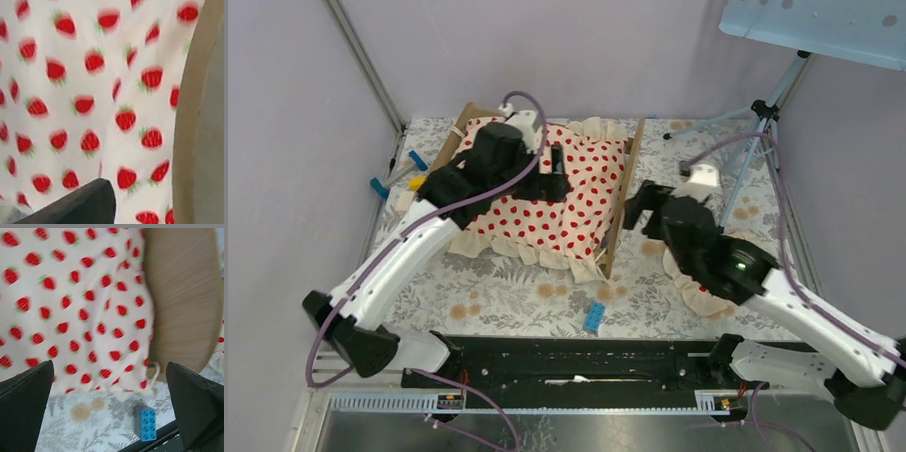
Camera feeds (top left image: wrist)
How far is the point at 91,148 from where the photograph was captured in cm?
36.3

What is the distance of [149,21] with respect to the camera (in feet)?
1.126

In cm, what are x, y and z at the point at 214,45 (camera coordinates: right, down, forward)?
(4.5, -3.0, 20.1)

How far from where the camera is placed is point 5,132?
0.420 m

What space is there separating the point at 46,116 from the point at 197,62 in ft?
0.666

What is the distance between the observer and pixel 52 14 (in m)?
0.388

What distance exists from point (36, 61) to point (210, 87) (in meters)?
0.213

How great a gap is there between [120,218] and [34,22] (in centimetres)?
16.9

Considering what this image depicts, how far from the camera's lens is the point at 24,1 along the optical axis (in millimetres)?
404

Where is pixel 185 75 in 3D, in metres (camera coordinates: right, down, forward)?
(0.033, -0.016, 0.204)

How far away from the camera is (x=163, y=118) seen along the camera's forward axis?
0.307 metres

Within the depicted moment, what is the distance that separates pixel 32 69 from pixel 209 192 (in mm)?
214

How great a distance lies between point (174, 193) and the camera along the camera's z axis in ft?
0.696

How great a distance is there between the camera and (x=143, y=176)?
322mm

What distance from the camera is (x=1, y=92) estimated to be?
1.382 feet

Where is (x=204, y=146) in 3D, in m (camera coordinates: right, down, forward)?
(0.042, 0.016, 0.209)
